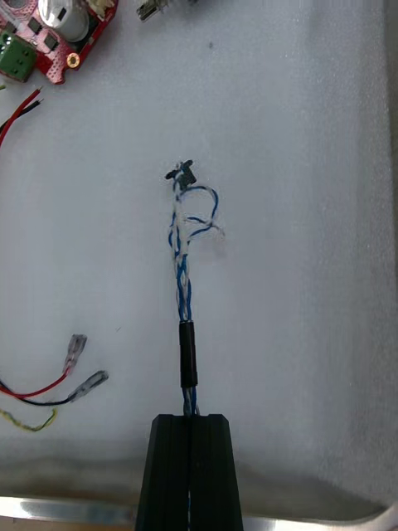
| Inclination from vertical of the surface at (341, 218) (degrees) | 90° |
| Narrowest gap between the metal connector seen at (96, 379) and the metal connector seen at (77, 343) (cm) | 0.8 centimetres |
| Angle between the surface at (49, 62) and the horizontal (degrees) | 9° |
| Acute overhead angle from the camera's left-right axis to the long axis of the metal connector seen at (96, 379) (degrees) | 37° |
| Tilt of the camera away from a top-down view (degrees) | 7° |
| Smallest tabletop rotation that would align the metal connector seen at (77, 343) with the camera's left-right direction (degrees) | 65° |
